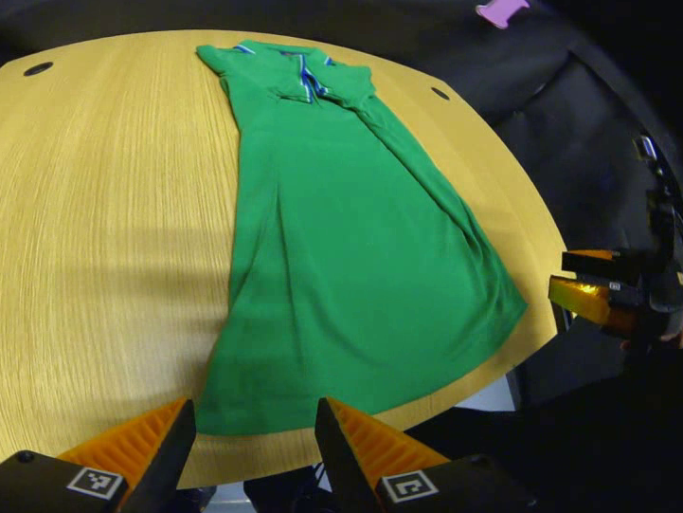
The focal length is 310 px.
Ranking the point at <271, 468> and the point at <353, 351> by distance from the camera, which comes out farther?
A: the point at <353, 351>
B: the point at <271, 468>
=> A
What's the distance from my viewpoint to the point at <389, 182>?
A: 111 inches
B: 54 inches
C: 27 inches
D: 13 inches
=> D
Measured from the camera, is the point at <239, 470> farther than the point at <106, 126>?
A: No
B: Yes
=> A
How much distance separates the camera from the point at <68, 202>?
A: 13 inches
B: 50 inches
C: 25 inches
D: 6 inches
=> D
